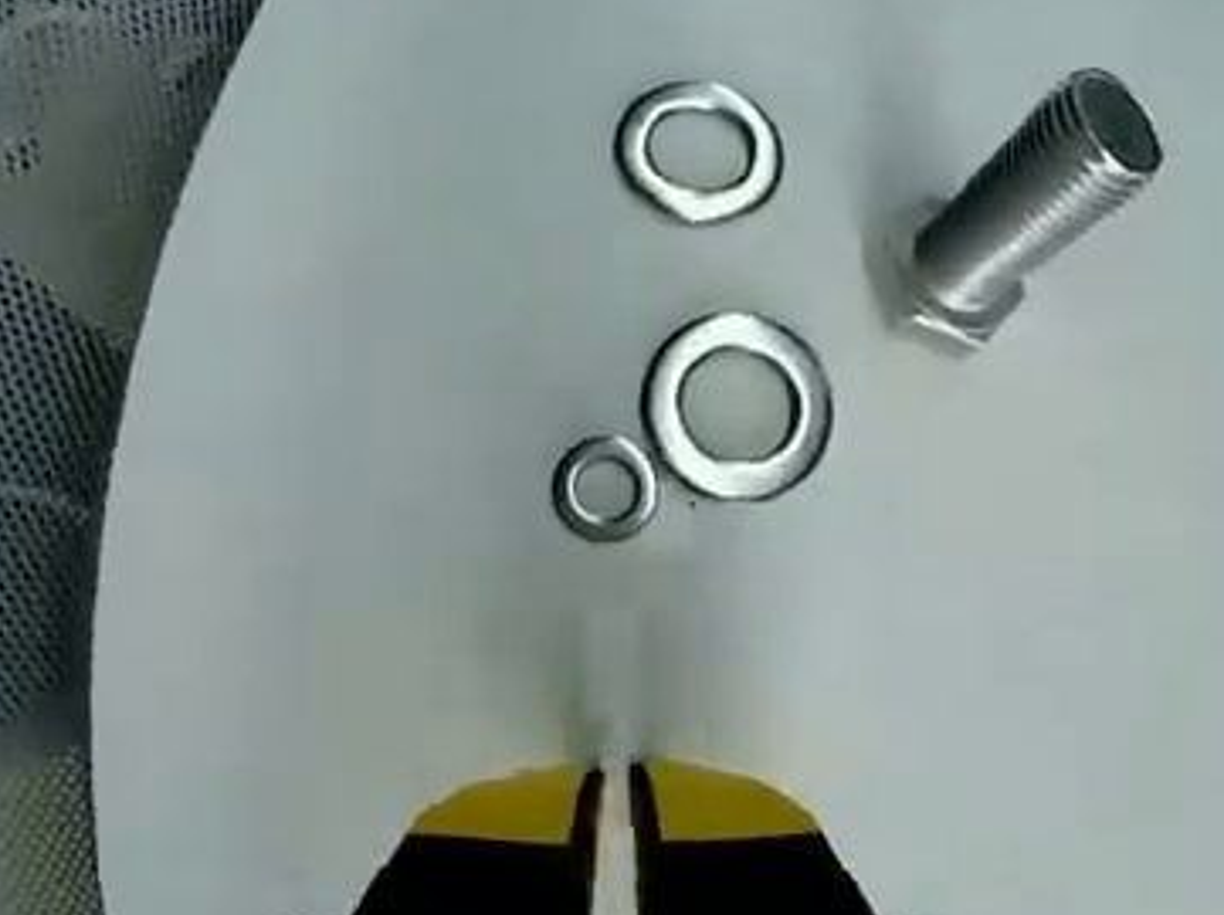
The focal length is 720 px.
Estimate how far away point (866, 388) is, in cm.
13.4
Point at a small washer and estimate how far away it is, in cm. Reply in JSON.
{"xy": [601, 486], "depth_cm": 13.2}
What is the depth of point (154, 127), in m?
0.166
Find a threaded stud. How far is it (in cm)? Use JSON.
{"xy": [1025, 218], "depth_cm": 9.3}
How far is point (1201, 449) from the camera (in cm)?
13.1
